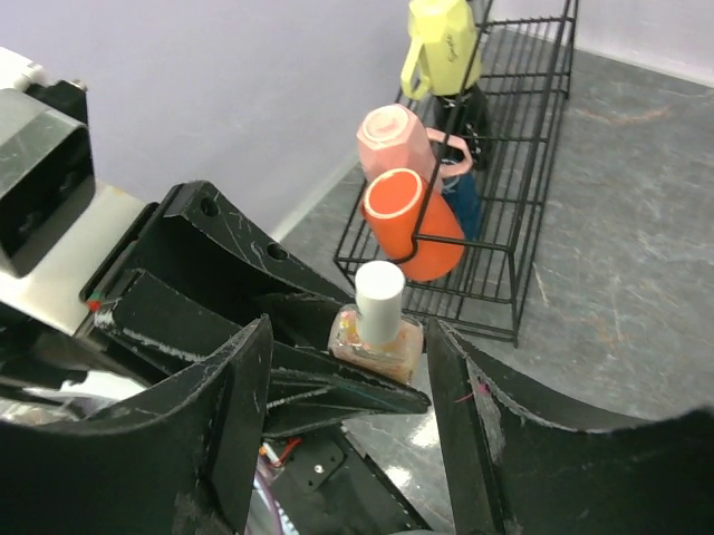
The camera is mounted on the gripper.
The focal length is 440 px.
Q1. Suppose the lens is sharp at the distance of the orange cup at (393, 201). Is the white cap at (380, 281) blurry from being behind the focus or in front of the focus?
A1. in front of the focus

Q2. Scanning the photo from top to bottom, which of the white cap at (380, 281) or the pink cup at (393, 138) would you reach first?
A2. the pink cup

